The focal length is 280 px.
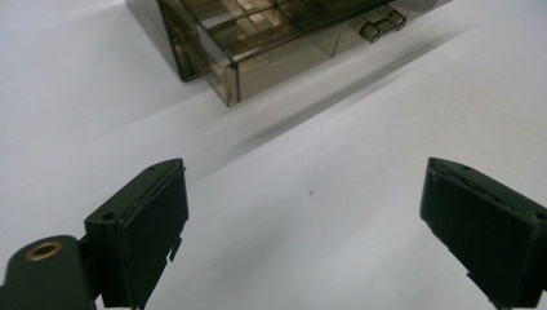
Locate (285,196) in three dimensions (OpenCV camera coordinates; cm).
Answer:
(0.7, 2.5, 16.6)

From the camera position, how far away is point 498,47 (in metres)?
0.26

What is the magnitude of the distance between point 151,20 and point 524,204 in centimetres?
22.7

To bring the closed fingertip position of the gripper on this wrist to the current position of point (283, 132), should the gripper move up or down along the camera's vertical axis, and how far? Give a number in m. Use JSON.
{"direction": "up", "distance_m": 0.023}

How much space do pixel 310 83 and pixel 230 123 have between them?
0.07 metres

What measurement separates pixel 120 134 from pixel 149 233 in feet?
0.46

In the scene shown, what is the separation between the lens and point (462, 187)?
7.6 centimetres

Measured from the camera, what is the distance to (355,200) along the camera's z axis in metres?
0.17

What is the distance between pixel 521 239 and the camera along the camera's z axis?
0.202 ft

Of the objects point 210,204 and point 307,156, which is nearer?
point 210,204

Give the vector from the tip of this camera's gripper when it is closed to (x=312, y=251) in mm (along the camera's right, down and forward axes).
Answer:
(11, 44, 36)

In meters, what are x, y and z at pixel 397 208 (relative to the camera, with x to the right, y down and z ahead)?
(0.073, 0.031, 0.165)

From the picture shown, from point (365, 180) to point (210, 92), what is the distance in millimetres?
127

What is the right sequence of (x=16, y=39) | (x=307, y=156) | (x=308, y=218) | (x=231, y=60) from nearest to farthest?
(x=231, y=60) < (x=308, y=218) < (x=307, y=156) < (x=16, y=39)

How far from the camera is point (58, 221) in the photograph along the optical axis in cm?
15.2

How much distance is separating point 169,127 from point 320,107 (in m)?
0.11

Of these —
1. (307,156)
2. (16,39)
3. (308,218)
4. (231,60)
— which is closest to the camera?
(231,60)

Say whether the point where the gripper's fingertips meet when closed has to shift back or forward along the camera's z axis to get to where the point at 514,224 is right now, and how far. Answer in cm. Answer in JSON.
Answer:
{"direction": "back", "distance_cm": 5.1}

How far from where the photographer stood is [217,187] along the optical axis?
0.17 m

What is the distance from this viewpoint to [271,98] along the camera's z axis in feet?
0.69

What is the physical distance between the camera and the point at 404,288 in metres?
0.14

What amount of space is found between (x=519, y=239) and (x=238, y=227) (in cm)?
12.1

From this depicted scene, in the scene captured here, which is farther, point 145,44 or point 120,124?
point 145,44

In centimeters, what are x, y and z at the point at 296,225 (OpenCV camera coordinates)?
(1.3, 3.9, 15.7)

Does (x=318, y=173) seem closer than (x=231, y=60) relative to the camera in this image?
No

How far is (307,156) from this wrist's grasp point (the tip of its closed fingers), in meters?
0.07

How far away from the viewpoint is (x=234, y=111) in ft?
0.66
